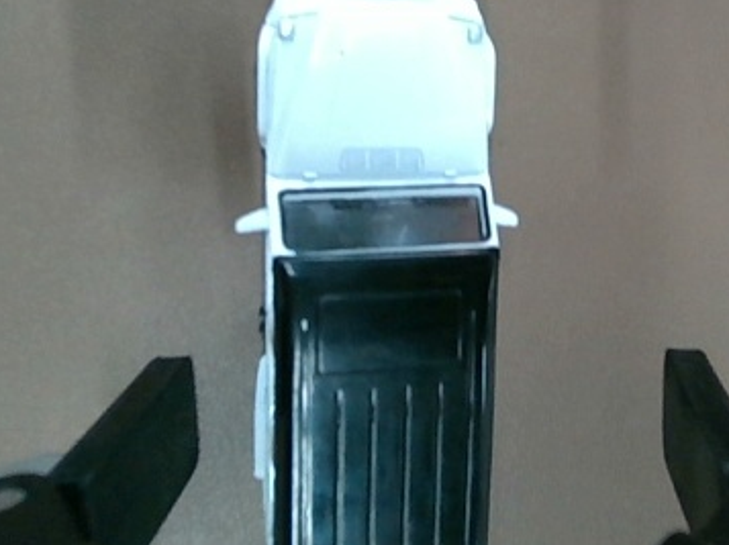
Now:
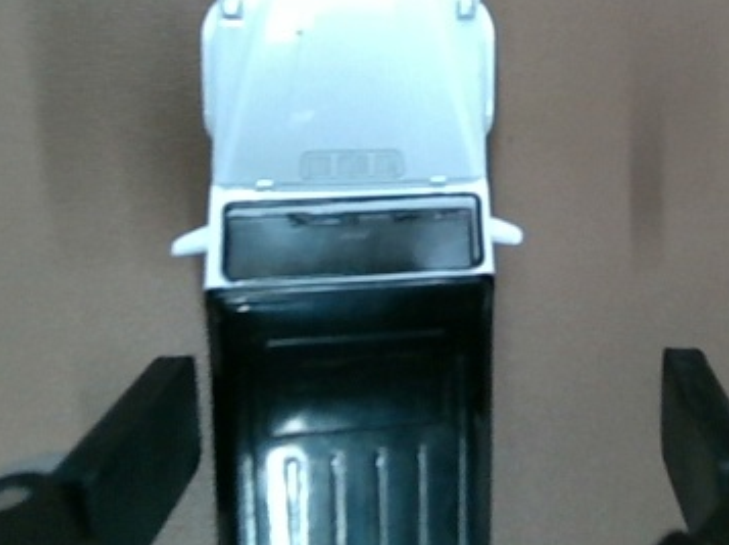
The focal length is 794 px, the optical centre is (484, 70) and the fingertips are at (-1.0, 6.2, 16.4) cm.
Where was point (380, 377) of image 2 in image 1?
[409, 327]
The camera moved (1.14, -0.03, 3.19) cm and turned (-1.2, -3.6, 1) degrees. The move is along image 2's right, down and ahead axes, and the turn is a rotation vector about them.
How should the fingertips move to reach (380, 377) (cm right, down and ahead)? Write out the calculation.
In image 1: (409, 327)
Lens distortion: small
Corrected for the turn = (409, 327) rotated by (1.2, 3.6, -1) degrees = (464, 309)
Disparity in x = 464 - 380 = 84 px
Pixels from centre = 464 - 484 = -20 px
Depth = (focal length * move right - pixels from centre * move ahead) / disparity = (794 * 1.14 - (-20) * 3.19) / 84 = (905.16 - (-63.8)) / 84 = 968.96 / 84 = 11.5 cm
Right of the camera = (x - centre x) * depth / focal length = (380 - 484) * 11.5 / 794 = -1.5 cm
Down from the camera = (y - centre y) * depth / focal length = (377 - 70) * 11.5 / 794 = 4.4 cm
Offset = (right, down, depth) - fingertips = (-1.5, 4.4, 11.5) - (-1.0, 6.2, 16.4) = (-0.5, -1.8, -4.9) cm
Between the fingers? no
